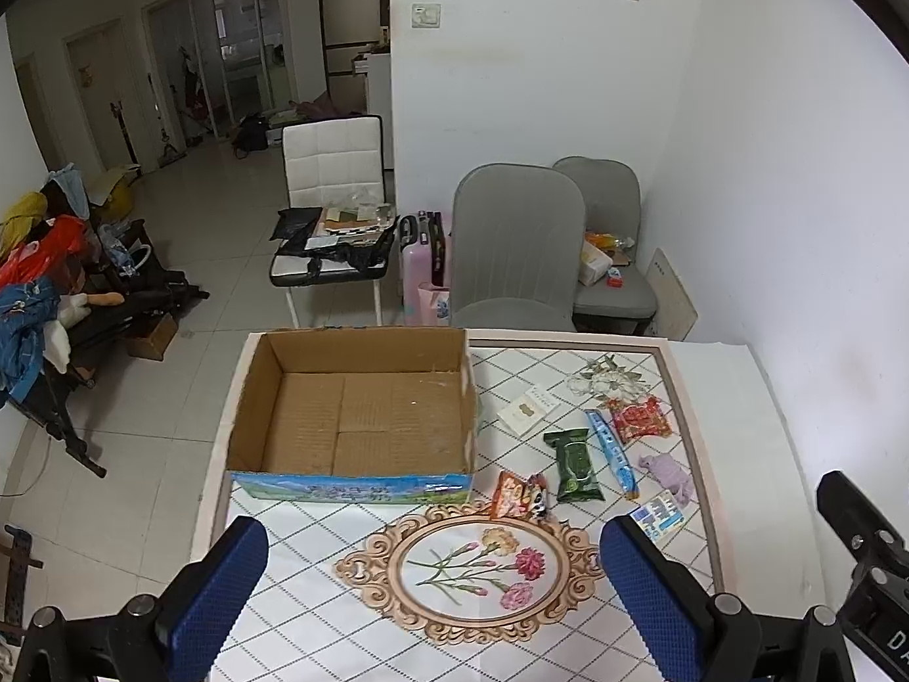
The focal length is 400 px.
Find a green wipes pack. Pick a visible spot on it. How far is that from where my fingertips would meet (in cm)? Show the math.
Where the fingertips would meet: at (432, 504), depth: about 13.1 cm
Green wipes pack: at (574, 466), depth: about 55.6 cm
Forward = object depth - fingertip depth = 55.6 - 13.1 = 42.5 cm
Right of the fingertips: about 20.6 cm
Down from the fingertips: about 6.2 cm
Total distance = sqrt(forward^2 + right^2 + down^2) = sqrt(42.5^2 + 20.6^2 + 6.2^2) = 47.6 cm
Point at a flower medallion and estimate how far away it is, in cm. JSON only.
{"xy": [469, 571], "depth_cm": 51.6}
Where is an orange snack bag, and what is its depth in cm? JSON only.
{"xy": [519, 494], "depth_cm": 53.1}
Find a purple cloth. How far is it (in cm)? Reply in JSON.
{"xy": [666, 471], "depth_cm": 59.4}
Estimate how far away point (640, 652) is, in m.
0.44
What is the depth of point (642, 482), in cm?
58.6
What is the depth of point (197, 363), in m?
1.60
